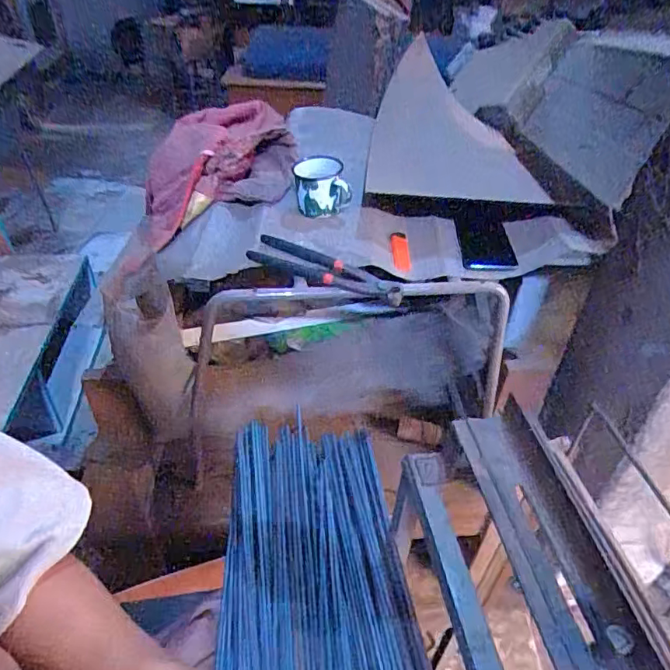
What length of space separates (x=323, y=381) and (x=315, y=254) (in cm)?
40.3

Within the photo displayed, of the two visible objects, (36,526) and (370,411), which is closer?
(36,526)

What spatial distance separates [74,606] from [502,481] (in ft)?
1.106

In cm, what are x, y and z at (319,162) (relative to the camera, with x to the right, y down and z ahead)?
(-2.3, -26.6, 80.2)

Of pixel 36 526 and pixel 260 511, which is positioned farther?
pixel 260 511

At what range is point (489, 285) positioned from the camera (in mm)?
721

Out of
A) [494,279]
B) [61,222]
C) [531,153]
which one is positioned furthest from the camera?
[61,222]

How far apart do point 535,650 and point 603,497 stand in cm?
43.4

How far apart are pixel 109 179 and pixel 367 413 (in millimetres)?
2206

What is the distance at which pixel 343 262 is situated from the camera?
0.733 meters

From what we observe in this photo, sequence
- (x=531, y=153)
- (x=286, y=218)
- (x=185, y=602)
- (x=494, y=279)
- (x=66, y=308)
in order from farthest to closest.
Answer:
(x=66, y=308)
(x=531, y=153)
(x=286, y=218)
(x=494, y=279)
(x=185, y=602)

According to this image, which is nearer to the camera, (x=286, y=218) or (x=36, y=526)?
(x=36, y=526)

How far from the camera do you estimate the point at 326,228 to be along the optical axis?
2.648ft

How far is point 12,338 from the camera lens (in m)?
1.424

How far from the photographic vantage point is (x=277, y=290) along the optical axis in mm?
690

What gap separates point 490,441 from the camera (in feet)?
1.588

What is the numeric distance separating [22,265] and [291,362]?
100.4cm

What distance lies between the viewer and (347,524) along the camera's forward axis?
2.061 ft

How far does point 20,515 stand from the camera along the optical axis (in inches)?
12.39

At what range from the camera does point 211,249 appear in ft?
2.699

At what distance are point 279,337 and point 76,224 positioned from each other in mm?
1874

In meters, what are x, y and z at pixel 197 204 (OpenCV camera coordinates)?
(-0.234, -0.224, 0.892)

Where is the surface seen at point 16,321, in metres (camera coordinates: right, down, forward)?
(-0.884, -0.038, 1.451)
